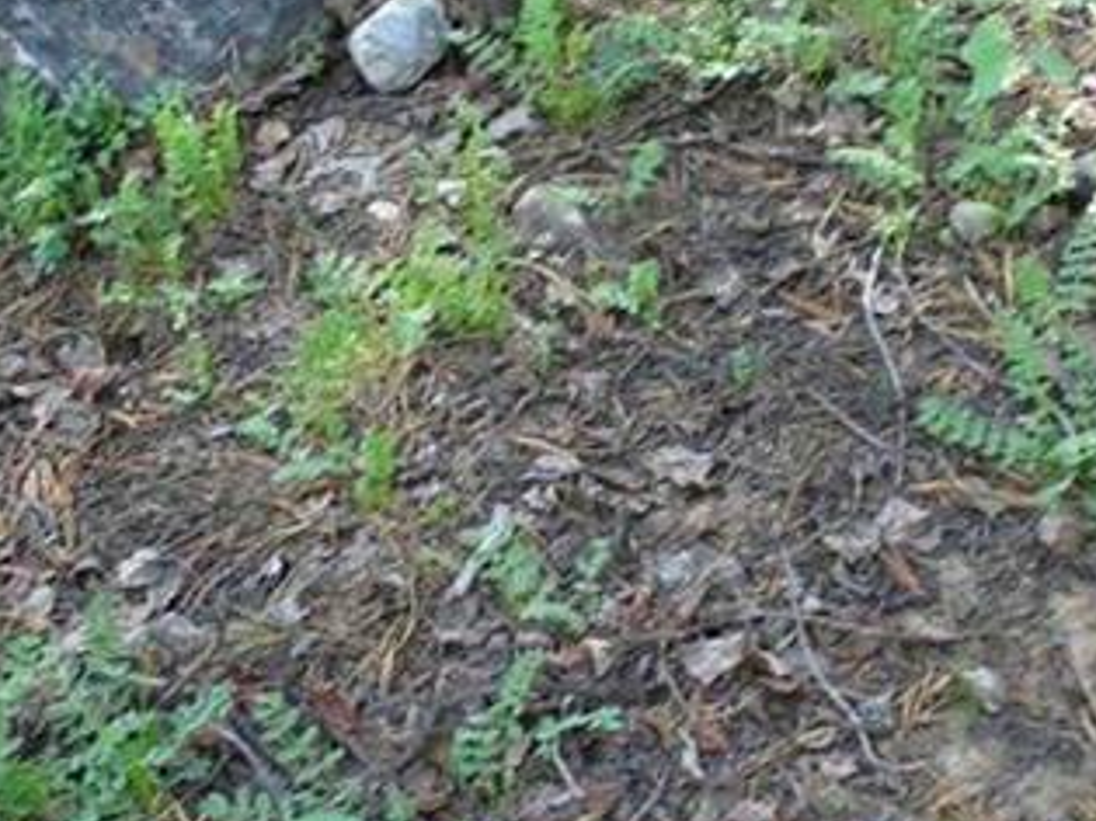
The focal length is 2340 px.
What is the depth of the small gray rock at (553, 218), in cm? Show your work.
Edges: (512, 219), (591, 219)
Physical size ≈ 13.0 cm
Apparent size = 591 - 512 = 79 px
Depth = focal length × physical size / apparent size = 2340 × 13.0 / 79 = 385.1 cm
